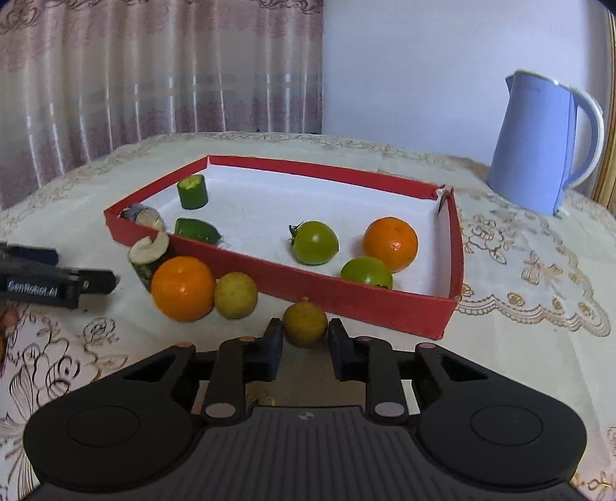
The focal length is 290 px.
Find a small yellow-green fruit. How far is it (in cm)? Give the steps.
Pixel: (305, 323)
Edges: (284, 312), (322, 337)
Span in pixels = √((322 − 284)² + (337 − 312)²) = 45 px
Physical span ≈ 2.2 cm
Depth = focal length × physical span ÷ span in pixels = 290 × 2.2 ÷ 45 = 14.2 cm
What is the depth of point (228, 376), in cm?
7.0
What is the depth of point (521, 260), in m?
0.23
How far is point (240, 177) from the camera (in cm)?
36.0
